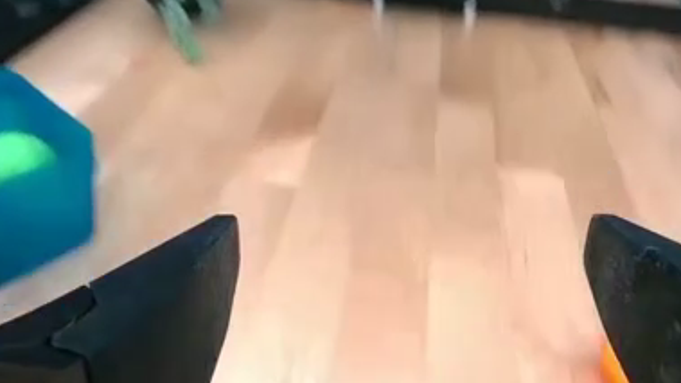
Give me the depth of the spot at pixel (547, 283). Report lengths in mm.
341 mm.

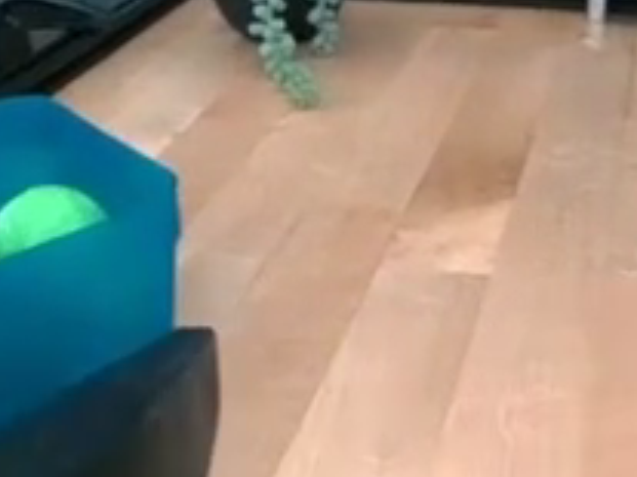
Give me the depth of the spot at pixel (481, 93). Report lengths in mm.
572 mm.

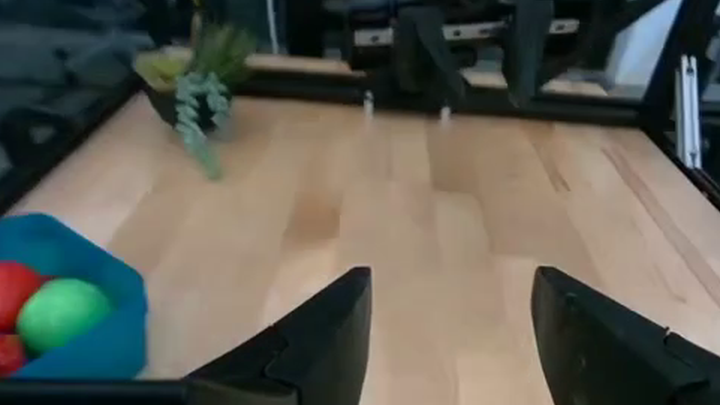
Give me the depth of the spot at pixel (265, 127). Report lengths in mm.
605 mm.

